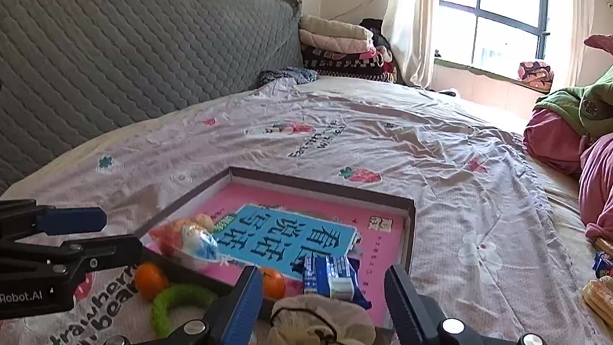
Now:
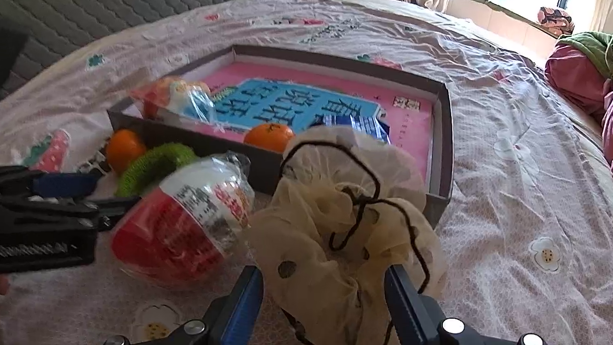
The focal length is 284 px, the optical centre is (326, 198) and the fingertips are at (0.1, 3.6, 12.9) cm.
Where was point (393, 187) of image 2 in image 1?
[350, 326]
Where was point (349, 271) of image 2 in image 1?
out of view
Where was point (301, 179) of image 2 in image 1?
[284, 328]
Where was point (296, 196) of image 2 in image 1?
[281, 342]
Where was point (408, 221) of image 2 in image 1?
out of view
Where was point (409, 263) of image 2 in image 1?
out of view
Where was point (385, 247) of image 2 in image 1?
out of view
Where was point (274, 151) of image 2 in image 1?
[267, 297]
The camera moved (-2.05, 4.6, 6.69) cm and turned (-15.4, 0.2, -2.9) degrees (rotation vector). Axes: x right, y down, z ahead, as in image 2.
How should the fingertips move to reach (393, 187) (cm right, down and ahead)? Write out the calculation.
Match in image 1: (350, 326)
Lens distortion: too large to triangulate
Depth ≈ 12.6 cm
Right of the camera = (x - centre x) * depth / focal length = (393 - 326) * 12.6 / 284 = 3.0 cm
Down from the camera = (y - centre y) * depth / focal length = (187 - 198) * 12.6 / 284 = -0.5 cm
From the fingertips = (right, down, depth) - fingertips = (3.0, -0.5, 12.6) - (0.1, 3.6, 12.9) = (2.9, -4.1, -0.3) cm
Between the fingers? no
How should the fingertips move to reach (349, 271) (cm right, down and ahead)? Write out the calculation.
Match in image 1: out of view, so can't triangulate
Depth ≈ 12.8 cm
Right of the camera = (x - centre x) * depth / focal length = (349 - 326) * 12.8 / 284 = 1.0 cm
Down from the camera = (y - centre y) * depth / focal length = (271 - 198) * 12.8 / 284 = 3.3 cm
From the fingertips = (right, down, depth) - fingertips = (1.0, 3.3, 12.8) - (0.1, 3.6, 12.9) = (0.9, -0.3, -0.1) cm
Between the fingers? yes
